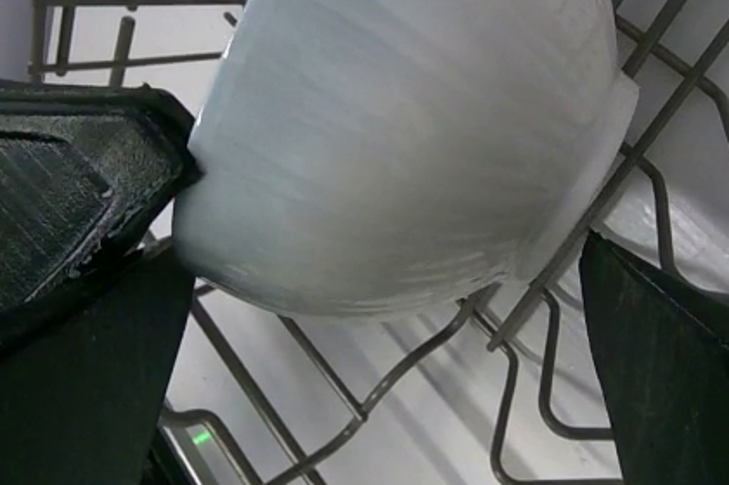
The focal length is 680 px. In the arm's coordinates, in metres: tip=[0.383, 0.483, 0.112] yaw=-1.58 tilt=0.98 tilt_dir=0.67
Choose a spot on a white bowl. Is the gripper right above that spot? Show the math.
White bowl: at (416, 115)
Spot straight below the gripper: (383, 252)
Gap right in the image ~ 0.032 m
Gap up in the image ~ 0.034 m
Image right, in the arm's axes = (cos(yaw), sin(yaw)) = (cos(-1.58), sin(-1.58)) = (-0.009, -1.000)
Image up, in the arm's axes = (-sin(yaw), cos(yaw)) = (1.000, -0.009)
Move = gap right * image right + gap up * image up = 0.032 * (-0.009, -1.000) + 0.034 * (1.000, -0.009) = (0.034, -0.032) m
Goal = tip + move = (0.383, 0.483) + (0.034, -0.032) = (0.417, 0.451) m
Length of the move = sqrt(0.034**2 + (-0.032)**2) = 0.047 m
Lined up (within 0.02 m)? 0.047 >= 0.02, so no
